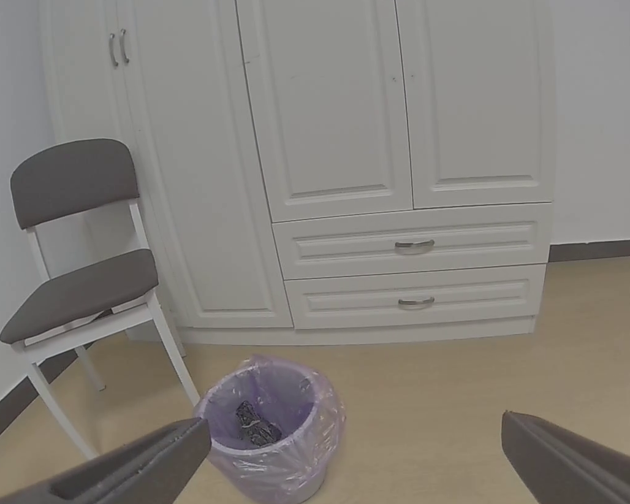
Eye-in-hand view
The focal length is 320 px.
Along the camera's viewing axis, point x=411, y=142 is 757 millimeters out.
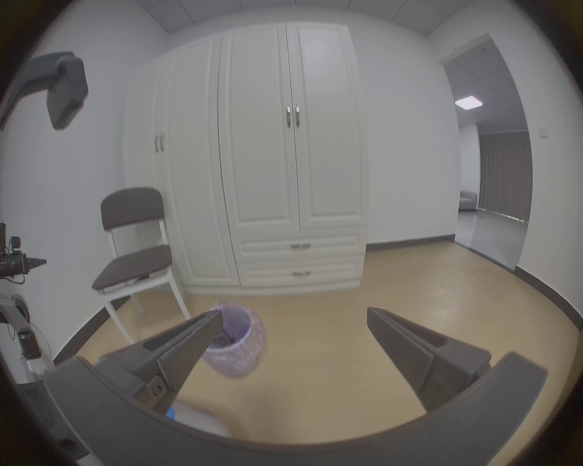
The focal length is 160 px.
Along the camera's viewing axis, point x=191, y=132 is 693 millimeters out.
